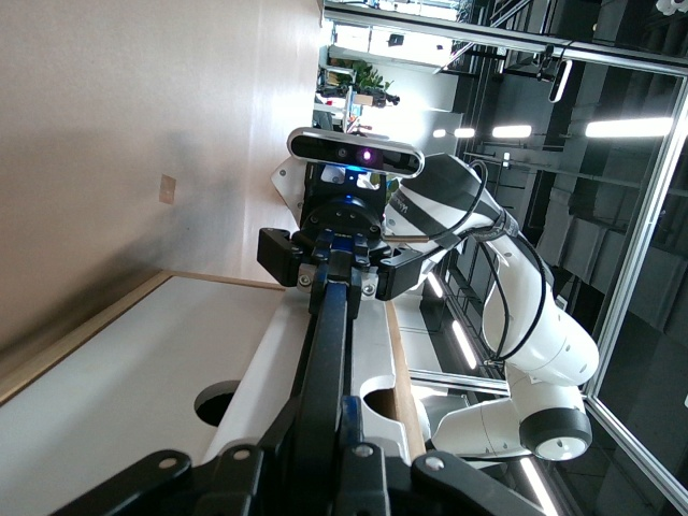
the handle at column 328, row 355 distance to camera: 16.7 cm
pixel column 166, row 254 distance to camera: 37.7 cm
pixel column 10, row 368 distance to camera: 20.9 cm
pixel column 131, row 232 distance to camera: 31.1 cm
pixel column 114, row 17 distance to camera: 25.5 cm
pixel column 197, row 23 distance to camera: 37.5 cm
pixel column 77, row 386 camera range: 20.9 cm
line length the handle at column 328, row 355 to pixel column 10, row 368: 16.9 cm
